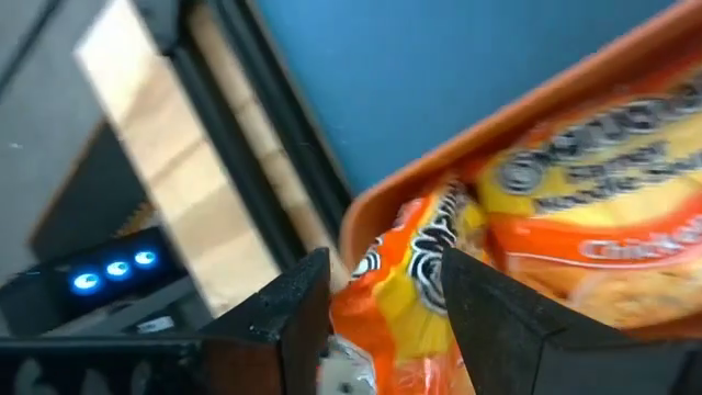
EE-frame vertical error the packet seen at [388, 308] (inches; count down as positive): 0.6
